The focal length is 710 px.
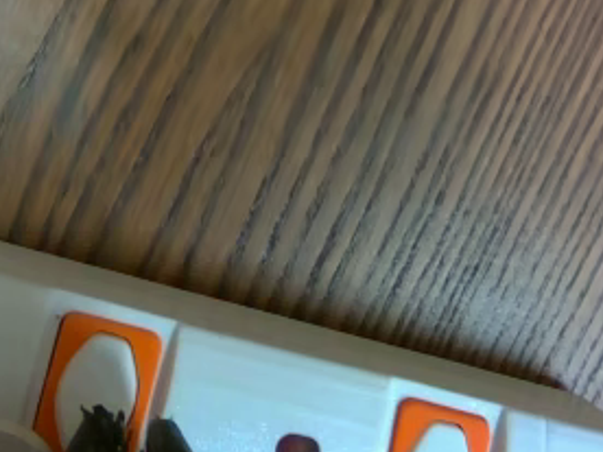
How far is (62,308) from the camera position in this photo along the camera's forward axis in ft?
0.337

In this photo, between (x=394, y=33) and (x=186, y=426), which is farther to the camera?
(x=394, y=33)

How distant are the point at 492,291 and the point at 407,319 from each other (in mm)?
17

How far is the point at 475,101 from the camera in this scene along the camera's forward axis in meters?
0.136

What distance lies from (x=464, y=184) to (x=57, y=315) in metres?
0.077

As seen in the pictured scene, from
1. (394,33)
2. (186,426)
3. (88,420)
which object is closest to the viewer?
(88,420)

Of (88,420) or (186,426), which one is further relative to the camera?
(186,426)

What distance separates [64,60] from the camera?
11.5 cm

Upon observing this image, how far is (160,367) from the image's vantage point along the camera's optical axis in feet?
0.353

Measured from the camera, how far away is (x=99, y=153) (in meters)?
0.119

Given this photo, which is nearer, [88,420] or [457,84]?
[88,420]

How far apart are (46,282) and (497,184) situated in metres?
0.084

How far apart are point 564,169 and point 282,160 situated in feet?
0.173

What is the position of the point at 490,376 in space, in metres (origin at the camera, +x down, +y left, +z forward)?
(0.027, -0.033, 0.140)

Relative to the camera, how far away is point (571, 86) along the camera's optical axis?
5.54 inches

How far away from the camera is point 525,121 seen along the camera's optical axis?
0.458 feet

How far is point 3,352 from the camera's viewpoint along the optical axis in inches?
3.94

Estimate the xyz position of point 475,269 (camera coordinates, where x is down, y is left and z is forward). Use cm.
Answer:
(0.8, -3.1, 14.3)

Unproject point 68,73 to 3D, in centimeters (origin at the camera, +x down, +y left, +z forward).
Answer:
(-2.6, 3.9, 11.5)

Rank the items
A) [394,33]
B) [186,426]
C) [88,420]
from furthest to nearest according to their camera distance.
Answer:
[394,33] → [186,426] → [88,420]

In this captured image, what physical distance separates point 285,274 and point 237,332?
0.072 feet

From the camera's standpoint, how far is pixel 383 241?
0.137 m
